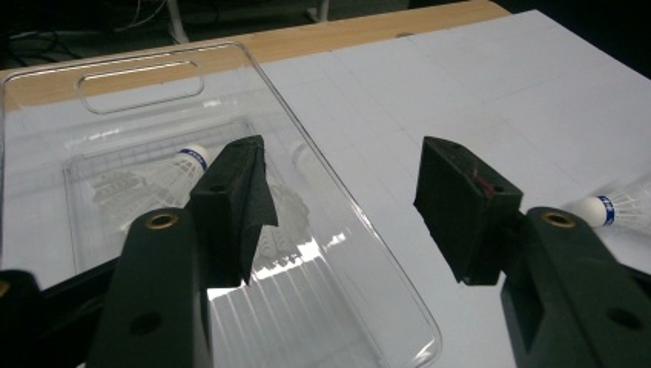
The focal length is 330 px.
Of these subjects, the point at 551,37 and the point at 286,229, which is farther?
the point at 551,37

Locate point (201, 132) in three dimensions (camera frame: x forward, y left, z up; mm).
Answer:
(301, 112, 47)

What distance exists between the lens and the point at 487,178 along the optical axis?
0.085 meters

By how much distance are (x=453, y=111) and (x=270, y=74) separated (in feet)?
0.675

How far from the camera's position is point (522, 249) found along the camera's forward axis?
0.076 meters

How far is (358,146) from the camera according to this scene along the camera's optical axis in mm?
314

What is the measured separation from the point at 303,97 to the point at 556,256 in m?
0.312

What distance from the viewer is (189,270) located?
6.0cm

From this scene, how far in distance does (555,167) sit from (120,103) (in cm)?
42.8

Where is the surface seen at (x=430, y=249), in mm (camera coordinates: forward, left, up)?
(255, -80, -50)

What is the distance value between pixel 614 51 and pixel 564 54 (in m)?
0.141

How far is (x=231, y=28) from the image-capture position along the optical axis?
1.649 m

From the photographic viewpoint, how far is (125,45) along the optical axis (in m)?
1.494

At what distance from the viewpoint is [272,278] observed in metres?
0.226

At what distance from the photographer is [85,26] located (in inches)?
59.49

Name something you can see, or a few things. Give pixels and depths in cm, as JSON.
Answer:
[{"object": "tray", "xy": [140, 78], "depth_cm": 33.8}]

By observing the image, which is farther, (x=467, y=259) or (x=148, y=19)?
(x=148, y=19)

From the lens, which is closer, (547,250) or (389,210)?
(547,250)
